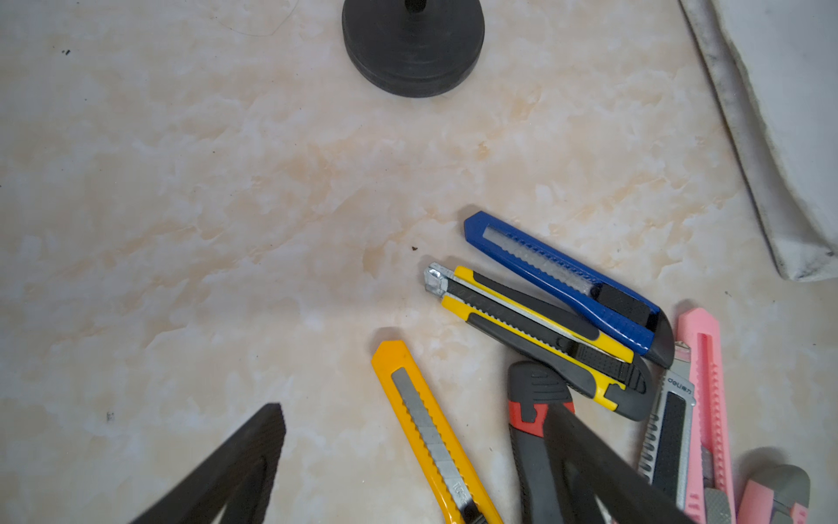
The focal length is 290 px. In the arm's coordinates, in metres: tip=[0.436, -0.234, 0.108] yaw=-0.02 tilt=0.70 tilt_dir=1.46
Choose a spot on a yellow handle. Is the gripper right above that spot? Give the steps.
Yellow handle: pixel (391, 357)
Going straight down, the gripper lands at: (404, 378)
Offset right in the image ≈ -0.008 m
Offset up in the image ≈ 0.012 m
Image right, in the arm's axes = (cos(yaw), sin(yaw)) = (cos(-0.02), sin(-0.02)) = (1.000, -0.020)
Image up, in the arm's axes = (-sin(yaw), cos(yaw)) = (0.020, 1.000)
Move = offset right × image right + offset up × image up = -0.008 × (1.000, -0.020) + 0.012 × (0.020, 1.000) = (-0.008, 0.012) m
Goal = tip + move = (0.436, -0.234) + (-0.008, 0.012) = (0.428, -0.222) m
Length of the move = √((-0.008)² + 0.012²) = 0.014 m
Lined up (within 0.02 m)? 0.014 < 0.02, so yes
